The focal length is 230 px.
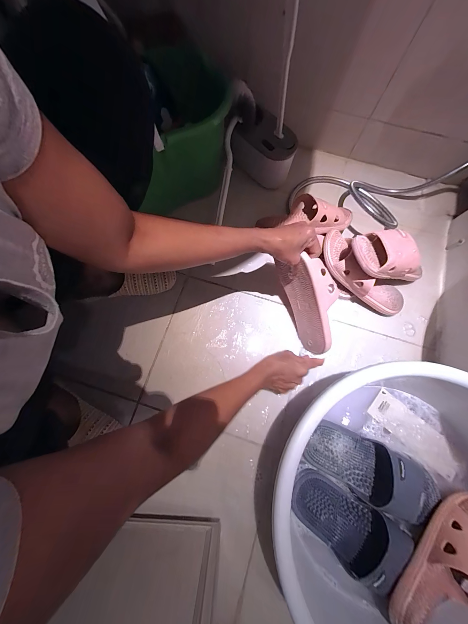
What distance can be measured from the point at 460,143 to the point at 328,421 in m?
0.681

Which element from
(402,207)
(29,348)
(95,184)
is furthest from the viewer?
(402,207)

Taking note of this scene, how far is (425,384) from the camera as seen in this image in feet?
1.486

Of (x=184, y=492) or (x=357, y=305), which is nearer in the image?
(x=184, y=492)

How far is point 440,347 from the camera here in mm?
519

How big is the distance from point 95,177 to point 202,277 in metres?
0.342

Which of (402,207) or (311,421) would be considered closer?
(311,421)

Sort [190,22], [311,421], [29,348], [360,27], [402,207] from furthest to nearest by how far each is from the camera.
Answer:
[402,207] → [190,22] → [360,27] → [311,421] → [29,348]

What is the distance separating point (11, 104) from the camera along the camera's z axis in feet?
0.464

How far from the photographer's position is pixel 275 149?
51.3 cm

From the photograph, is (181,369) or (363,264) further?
(181,369)

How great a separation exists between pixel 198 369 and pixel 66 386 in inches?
10.42

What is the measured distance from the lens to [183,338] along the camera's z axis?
516mm

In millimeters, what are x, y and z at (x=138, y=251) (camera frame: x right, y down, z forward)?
(-121, -76, 289)

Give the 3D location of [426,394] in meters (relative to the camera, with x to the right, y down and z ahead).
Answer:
(0.378, 0.163, 0.452)

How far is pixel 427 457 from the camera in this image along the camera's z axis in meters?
0.432

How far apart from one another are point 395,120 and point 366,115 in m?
0.064

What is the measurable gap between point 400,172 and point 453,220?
0.601 feet

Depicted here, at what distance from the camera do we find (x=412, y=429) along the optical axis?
17.45 inches

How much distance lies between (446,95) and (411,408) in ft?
2.090

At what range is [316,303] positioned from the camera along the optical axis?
43.2 cm

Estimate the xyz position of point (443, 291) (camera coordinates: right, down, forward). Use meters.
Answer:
(0.496, -0.049, 0.543)

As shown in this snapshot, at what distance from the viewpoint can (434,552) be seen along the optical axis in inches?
14.25
